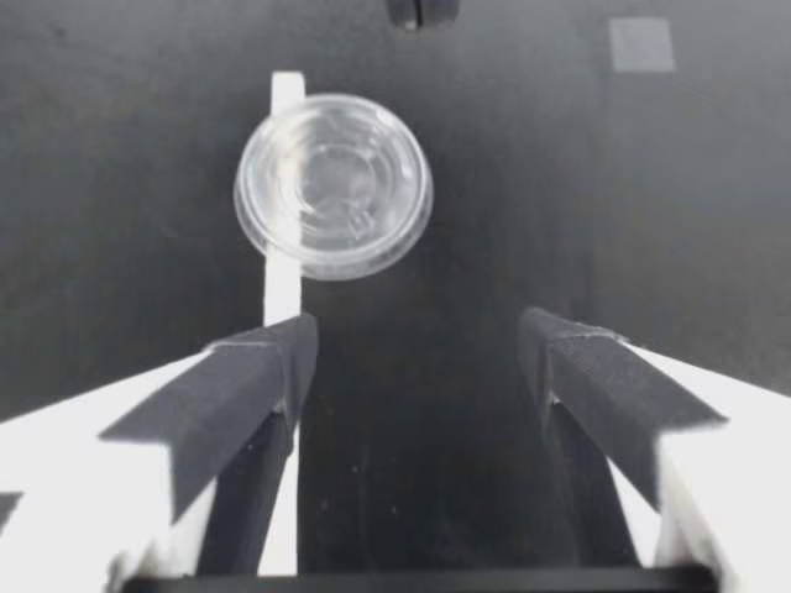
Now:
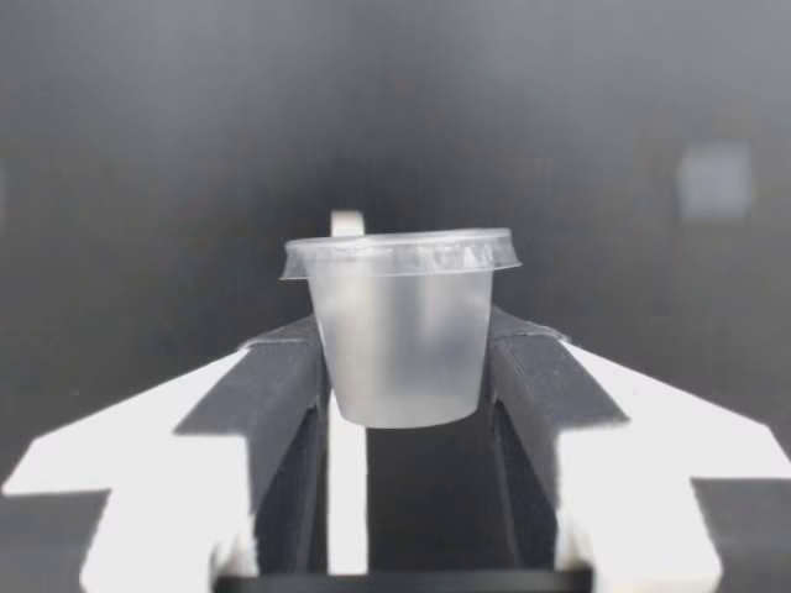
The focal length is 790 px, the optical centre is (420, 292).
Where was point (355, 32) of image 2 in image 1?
out of view
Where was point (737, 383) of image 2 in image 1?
[669, 211]
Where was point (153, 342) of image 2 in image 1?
[87, 163]
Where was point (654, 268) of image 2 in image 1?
[592, 100]
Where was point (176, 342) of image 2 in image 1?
[110, 164]
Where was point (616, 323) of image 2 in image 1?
[552, 152]
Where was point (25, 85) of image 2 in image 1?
out of view
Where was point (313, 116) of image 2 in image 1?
out of view
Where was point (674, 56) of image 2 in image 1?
out of view
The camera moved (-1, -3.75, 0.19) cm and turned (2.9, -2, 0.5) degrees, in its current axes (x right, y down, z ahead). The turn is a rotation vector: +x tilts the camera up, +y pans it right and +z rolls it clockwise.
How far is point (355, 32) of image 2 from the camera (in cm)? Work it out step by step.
Match in image 1: out of view, so can't triangulate
Depth by eye ≈ 24.4 cm
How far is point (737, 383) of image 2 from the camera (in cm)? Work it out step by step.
Match in image 1: (669, 211)
Lens distortion: small
Corrected for the turn = (669, 211) rotated by (-2.9, 2, -0.5) degrees = (698, 248)
Parallax in y = 248 - 383 = -135 px
Pixels from centre = 248 - 292 = -44 px
Depth = (focal length × move down - pixels from centre × move ahead) / parallax = (790 × (-3.75) - (-44) × 0.19) / (-135) = (-2962.5 - (-8.36)) / (-135) = -2954.14 / (-135) = 21.9 cm
